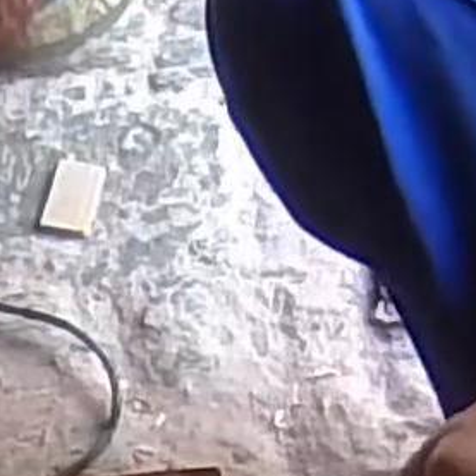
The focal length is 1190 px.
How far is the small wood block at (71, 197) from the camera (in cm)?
83.5
